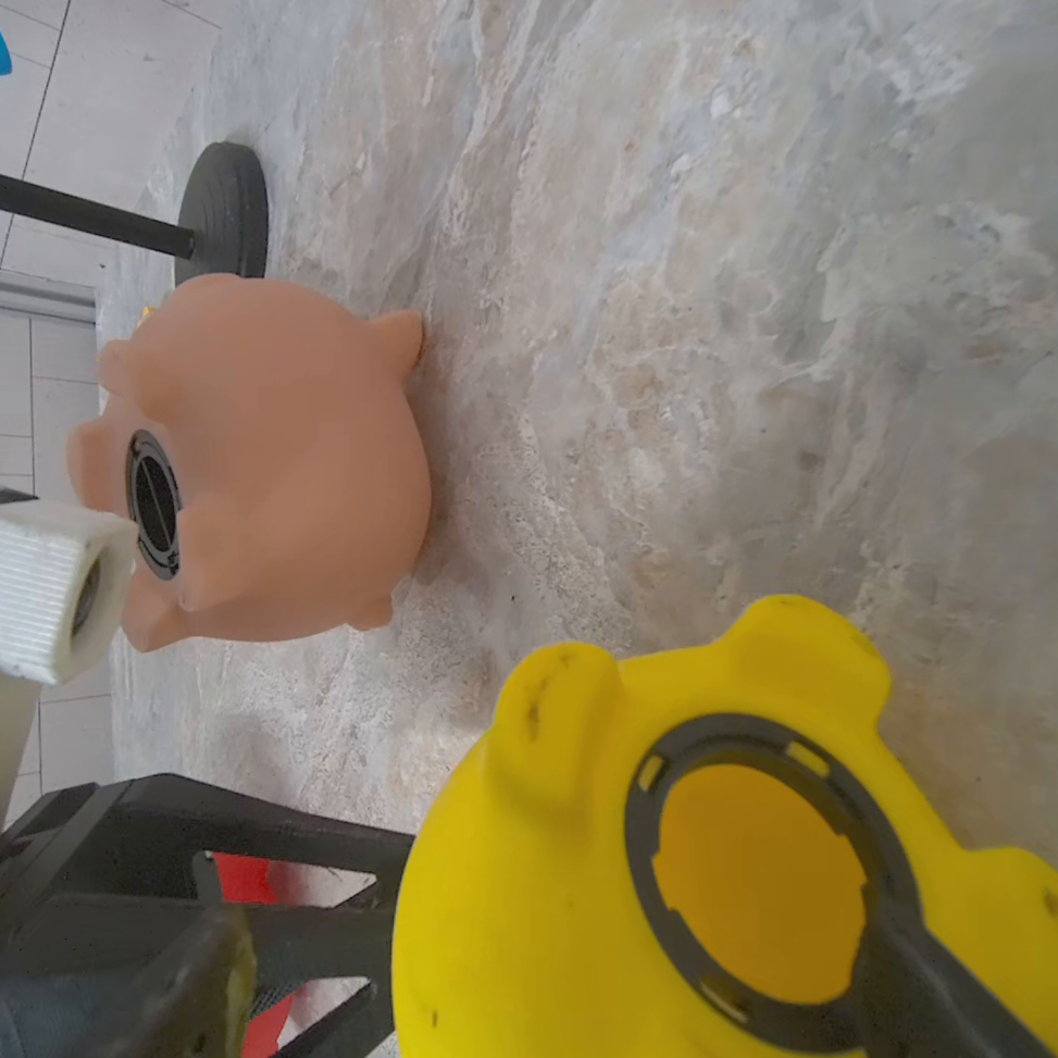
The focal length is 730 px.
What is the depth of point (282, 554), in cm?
21.8
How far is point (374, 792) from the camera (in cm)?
32.0
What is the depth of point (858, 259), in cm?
16.3
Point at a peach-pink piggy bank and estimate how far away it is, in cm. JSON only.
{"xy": [253, 446], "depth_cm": 21.3}
